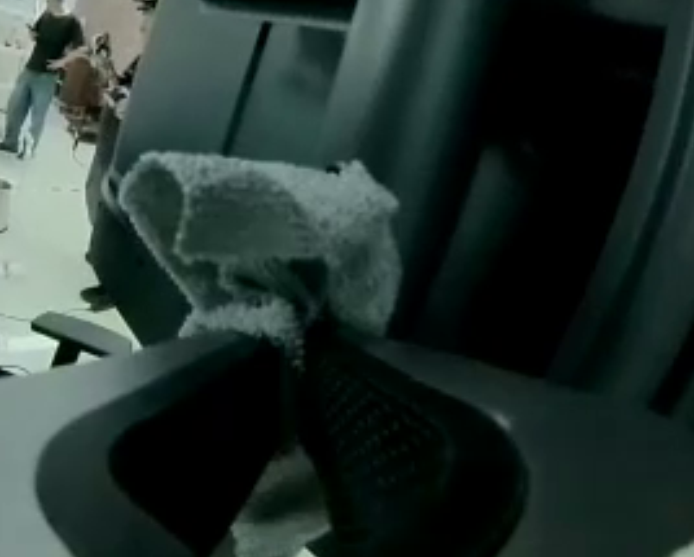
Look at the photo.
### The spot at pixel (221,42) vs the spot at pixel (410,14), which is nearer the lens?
The spot at pixel (410,14).

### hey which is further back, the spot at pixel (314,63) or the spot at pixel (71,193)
The spot at pixel (71,193).

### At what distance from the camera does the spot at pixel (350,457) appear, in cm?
Roughly 11 centimeters.

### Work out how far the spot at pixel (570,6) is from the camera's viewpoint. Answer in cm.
Roughly 10 centimeters.

